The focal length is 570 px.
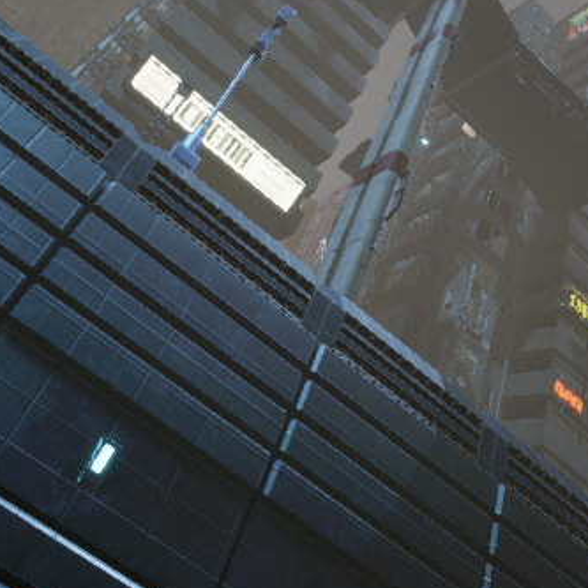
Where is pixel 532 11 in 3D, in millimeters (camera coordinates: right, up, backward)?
(20591, 25215, -51608)

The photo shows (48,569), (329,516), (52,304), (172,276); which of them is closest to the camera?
(48,569)

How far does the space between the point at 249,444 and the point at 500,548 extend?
7.12m

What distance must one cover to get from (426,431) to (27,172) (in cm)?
1085

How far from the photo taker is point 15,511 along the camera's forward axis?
29.1 ft

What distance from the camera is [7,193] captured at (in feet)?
32.1

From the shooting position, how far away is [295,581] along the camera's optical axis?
1192 cm

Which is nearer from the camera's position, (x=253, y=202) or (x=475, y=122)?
(x=253, y=202)

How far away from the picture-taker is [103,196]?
10958mm

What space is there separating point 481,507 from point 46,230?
477 inches

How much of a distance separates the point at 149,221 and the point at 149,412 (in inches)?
150

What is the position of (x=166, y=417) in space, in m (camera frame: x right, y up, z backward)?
(-2.46, -2.28, -10.77)

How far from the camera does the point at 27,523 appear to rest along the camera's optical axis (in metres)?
8.93

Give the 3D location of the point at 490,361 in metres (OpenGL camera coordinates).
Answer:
(11.26, -3.66, -37.52)

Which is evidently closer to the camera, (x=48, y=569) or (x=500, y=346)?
(x=48, y=569)

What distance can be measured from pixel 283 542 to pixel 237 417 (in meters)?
2.53

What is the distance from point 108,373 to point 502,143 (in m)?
35.5

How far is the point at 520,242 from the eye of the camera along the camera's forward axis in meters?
42.3

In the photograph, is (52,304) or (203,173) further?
(203,173)

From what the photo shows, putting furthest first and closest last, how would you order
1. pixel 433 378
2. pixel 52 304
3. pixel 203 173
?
1. pixel 203 173
2. pixel 433 378
3. pixel 52 304

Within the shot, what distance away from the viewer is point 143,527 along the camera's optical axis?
33.8 feet

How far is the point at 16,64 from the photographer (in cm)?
1082

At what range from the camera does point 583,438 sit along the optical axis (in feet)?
119
